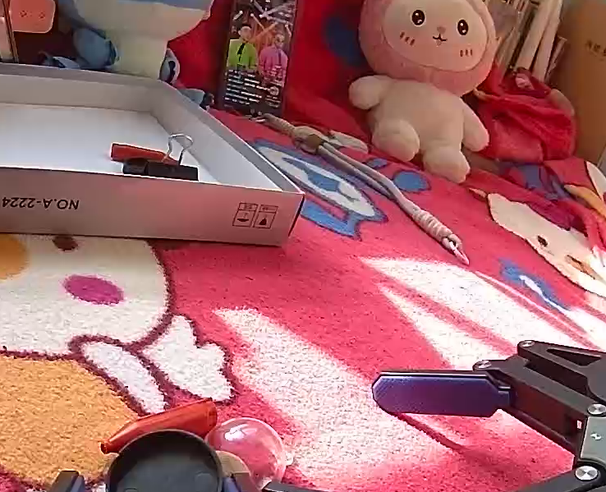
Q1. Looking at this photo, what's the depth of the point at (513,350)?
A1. 36 cm

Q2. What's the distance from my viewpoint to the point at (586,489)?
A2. 15 cm

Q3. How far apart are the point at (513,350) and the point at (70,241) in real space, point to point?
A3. 26 cm

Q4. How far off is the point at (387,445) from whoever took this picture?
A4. 24 cm

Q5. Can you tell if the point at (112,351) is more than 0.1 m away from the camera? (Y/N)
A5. Y

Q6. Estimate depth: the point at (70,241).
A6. 28 cm

